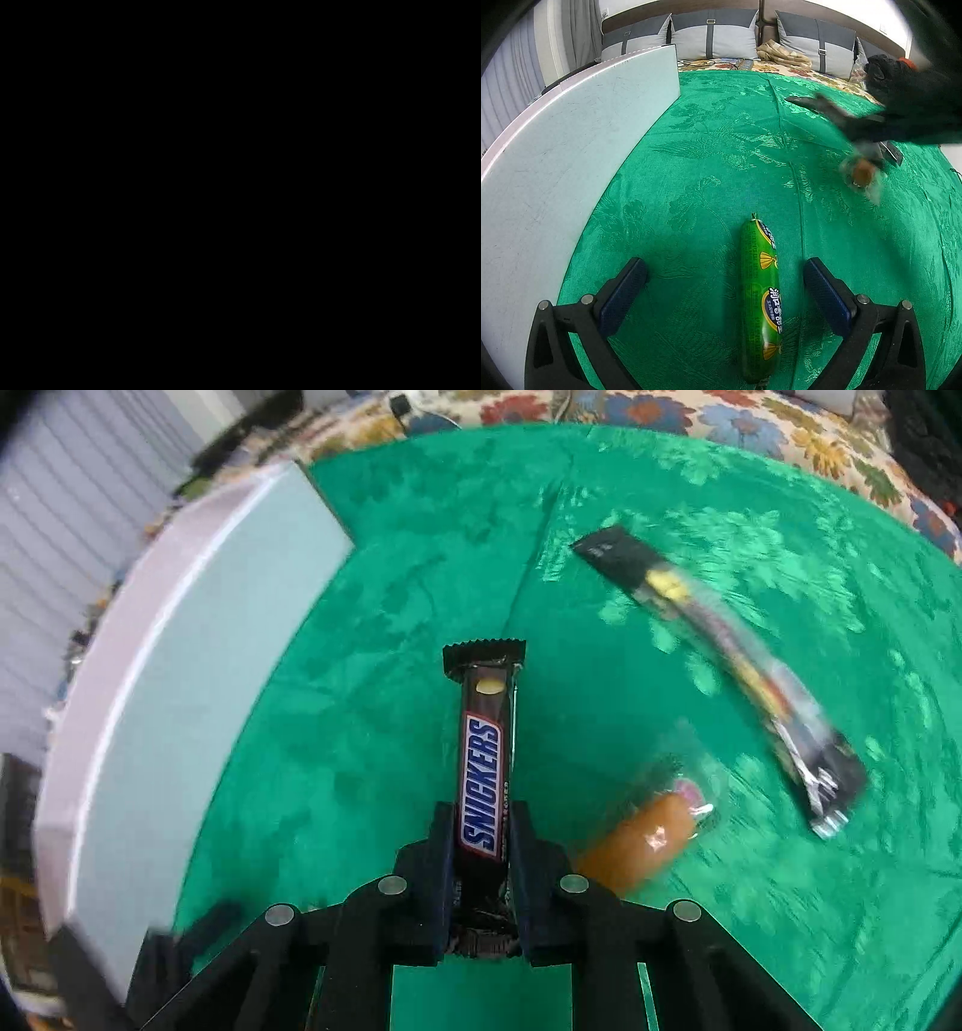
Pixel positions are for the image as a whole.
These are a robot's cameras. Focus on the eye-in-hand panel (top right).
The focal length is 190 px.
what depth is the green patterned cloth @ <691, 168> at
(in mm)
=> 168mm.
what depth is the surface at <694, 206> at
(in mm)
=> 143mm.
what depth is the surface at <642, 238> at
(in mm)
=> 126mm.
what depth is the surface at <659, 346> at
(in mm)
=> 82mm.
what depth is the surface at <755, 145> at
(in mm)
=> 189mm.
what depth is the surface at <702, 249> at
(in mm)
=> 122mm.
